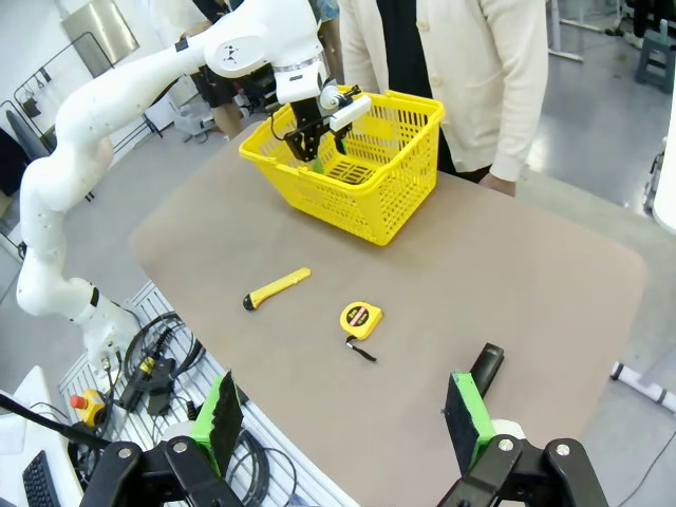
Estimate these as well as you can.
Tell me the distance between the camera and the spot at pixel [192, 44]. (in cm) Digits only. 50.4
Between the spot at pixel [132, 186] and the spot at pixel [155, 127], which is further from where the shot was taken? spot at pixel [155, 127]
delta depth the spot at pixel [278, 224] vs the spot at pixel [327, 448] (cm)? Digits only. 33.0
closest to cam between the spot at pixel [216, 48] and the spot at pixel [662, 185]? spot at pixel [216, 48]
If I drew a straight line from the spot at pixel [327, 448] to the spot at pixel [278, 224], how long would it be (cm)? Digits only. 50.5
